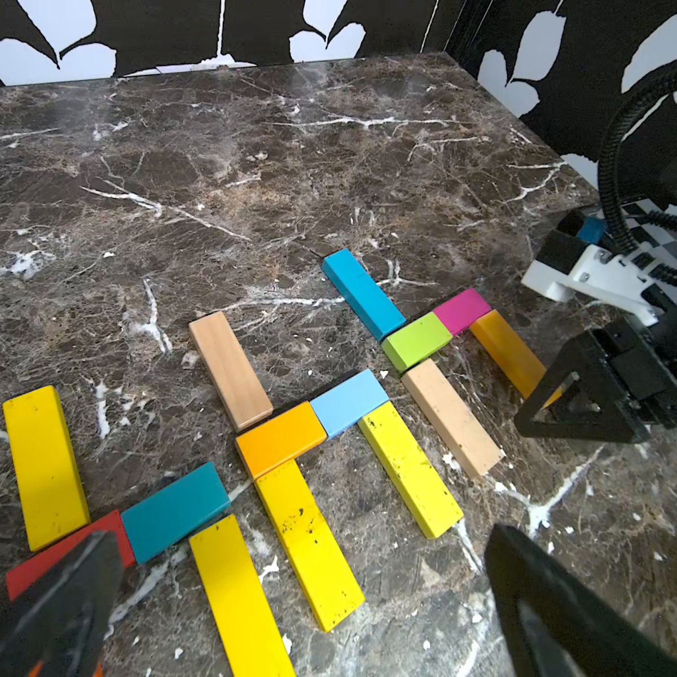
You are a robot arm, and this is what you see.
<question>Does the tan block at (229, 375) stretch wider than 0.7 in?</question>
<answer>Yes.</answer>
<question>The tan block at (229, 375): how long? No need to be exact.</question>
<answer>Best guess, 9 cm.</answer>
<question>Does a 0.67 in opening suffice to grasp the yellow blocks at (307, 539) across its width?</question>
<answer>No.</answer>
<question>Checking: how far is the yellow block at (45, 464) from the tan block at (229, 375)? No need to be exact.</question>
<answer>approx 12 cm</answer>
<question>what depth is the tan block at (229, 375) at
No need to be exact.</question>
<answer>About 29 cm.</answer>
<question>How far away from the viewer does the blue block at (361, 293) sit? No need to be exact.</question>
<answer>The depth is 35 cm.</answer>
